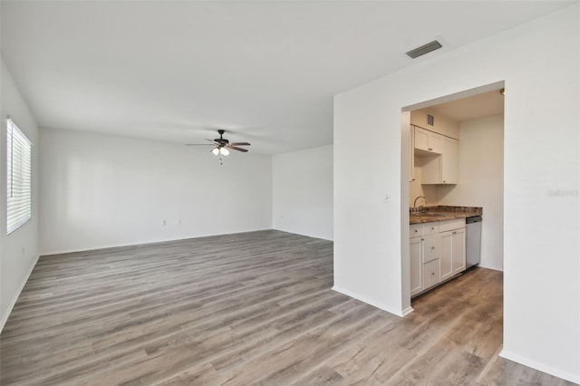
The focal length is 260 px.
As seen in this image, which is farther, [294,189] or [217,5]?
[294,189]

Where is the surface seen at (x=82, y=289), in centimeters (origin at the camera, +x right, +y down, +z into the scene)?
(-276, 128, 344)

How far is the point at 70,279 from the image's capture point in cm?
382

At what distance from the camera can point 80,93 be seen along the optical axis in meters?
3.33

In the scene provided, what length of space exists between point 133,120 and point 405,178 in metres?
4.52

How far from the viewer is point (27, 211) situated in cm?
396

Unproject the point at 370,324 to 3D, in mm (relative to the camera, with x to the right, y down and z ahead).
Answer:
(782, 1285, 2529)

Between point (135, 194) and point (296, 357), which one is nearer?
point (296, 357)

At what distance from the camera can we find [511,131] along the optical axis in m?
2.01

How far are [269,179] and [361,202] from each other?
19.4 feet

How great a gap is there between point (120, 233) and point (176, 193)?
5.07ft

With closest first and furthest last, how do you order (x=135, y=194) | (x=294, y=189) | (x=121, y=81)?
(x=121, y=81)
(x=135, y=194)
(x=294, y=189)

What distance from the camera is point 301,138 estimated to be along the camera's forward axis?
604 cm

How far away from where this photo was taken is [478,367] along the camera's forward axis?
1916 mm

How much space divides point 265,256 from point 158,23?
4.09 metres

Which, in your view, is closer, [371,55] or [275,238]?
[371,55]

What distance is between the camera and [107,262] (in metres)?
4.71

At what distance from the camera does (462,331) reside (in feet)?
7.88

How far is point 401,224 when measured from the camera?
2.71m

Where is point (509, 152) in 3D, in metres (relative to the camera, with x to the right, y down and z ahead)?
(1.71, -0.31, 2.02)

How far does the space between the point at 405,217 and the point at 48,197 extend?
6562 mm

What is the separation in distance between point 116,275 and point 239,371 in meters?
3.11

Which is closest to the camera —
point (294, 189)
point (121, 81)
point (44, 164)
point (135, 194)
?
point (121, 81)
